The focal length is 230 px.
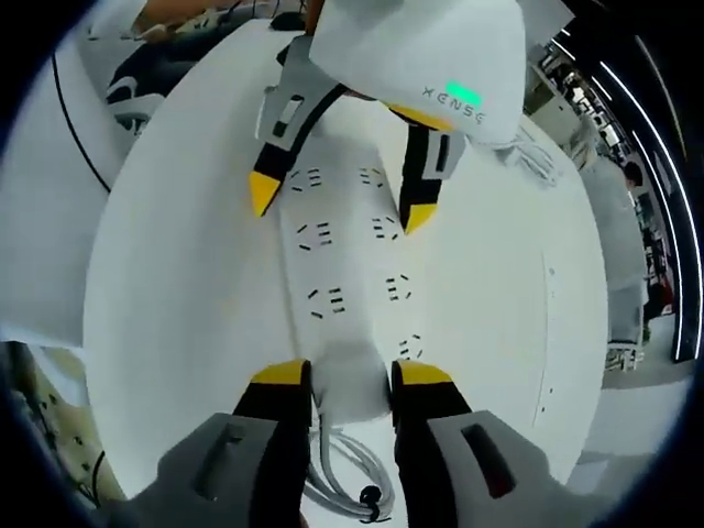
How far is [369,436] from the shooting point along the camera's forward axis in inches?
5.97

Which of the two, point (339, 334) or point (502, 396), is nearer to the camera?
point (339, 334)

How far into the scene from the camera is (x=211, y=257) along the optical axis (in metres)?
0.157

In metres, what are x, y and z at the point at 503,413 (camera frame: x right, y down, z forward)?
(0.186, 0.184, 0.195)

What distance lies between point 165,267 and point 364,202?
0.169 m

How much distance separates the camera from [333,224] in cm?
16.0

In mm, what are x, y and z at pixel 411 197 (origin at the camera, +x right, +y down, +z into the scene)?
(44, -48, 161)

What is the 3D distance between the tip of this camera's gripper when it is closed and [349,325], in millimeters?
30

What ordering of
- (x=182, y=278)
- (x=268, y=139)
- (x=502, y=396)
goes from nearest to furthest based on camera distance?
(x=268, y=139) < (x=182, y=278) < (x=502, y=396)

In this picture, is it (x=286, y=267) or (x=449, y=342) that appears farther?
(x=449, y=342)

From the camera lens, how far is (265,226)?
0.571 ft

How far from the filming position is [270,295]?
0.164m

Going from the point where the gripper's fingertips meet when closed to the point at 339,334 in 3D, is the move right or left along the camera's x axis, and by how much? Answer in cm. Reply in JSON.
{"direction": "left", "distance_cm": 2.0}

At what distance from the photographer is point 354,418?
0.088m

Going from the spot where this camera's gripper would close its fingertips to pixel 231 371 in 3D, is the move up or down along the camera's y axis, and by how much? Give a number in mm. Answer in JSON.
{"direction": "down", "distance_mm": 25}

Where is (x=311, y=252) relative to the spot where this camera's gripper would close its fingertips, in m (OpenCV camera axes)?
(-0.039, -0.063, 0.030)

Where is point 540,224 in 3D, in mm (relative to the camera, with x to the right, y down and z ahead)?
(317, -65, 291)

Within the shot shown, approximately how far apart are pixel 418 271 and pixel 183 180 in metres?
0.232

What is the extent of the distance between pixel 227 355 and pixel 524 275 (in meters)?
0.342

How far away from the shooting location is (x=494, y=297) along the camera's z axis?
0.222 meters

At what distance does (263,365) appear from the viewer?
0.150 m

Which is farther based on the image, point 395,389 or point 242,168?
point 242,168

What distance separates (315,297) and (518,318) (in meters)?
0.248

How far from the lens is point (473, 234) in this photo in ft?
0.762

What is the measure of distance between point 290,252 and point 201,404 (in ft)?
0.468

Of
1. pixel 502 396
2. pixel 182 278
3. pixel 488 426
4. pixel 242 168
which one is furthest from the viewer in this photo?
pixel 502 396

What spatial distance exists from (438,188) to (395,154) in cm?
9.6
